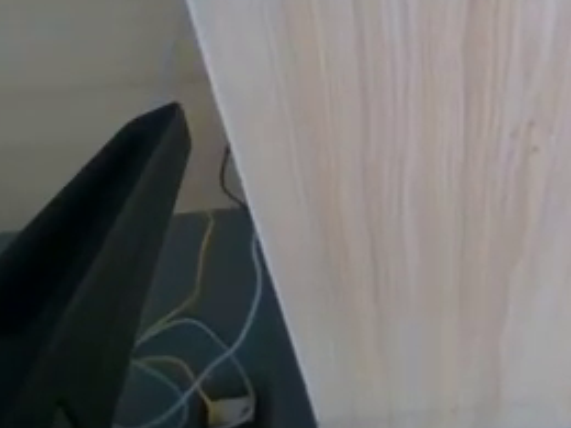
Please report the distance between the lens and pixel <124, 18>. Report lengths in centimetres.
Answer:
115.0 centimetres
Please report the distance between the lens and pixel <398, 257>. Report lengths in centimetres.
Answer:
68.3 centimetres
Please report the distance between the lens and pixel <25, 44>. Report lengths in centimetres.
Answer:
118.6 centimetres
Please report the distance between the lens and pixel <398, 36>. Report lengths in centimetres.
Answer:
43.9 centimetres
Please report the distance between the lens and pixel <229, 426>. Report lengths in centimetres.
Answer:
122.6 centimetres
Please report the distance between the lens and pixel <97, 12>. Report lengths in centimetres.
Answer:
113.8 centimetres
